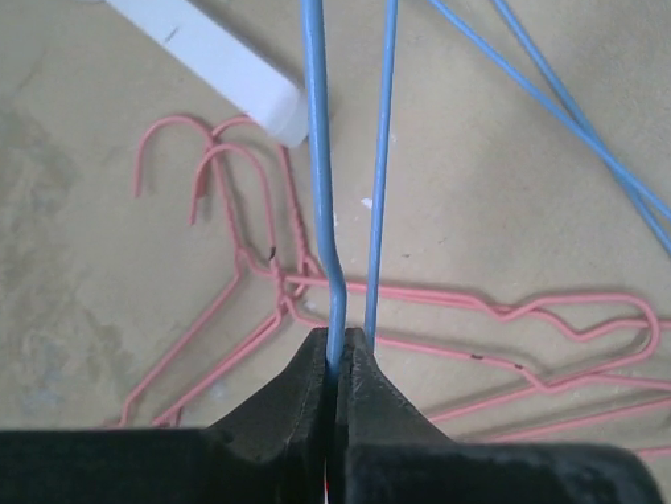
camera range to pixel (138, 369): 357 mm
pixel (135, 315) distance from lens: 351 mm
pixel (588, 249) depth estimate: 254 mm
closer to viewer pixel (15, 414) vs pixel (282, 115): pixel (282, 115)
